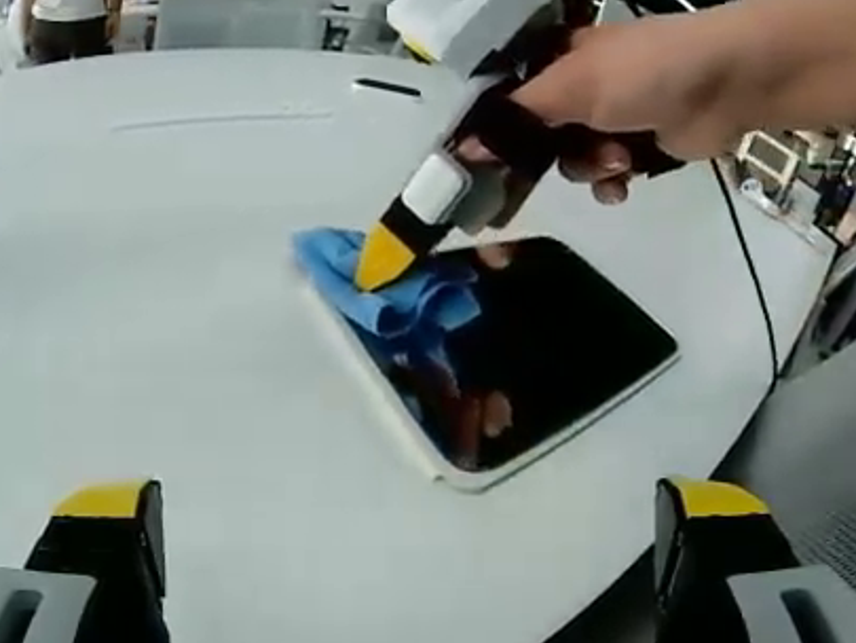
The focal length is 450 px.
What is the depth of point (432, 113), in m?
0.72
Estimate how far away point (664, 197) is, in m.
0.68
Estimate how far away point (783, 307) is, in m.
0.47
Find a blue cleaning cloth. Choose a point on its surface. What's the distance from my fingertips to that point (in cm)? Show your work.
Where the fingertips would meet: at (395, 482), depth ≈ 12.4 cm
Blue cleaning cloth: at (402, 320), depth ≈ 24.9 cm
Forward = object depth - fingertip depth = 24.9 - 12.4 = 12.5 cm
Right of the fingertips ≈ 0.2 cm
Down from the fingertips ≈ -4.4 cm
Distance = √(forward² + right² + down²) = √(12.5² + 0.2² + (-4.4)²) = 13.3 cm
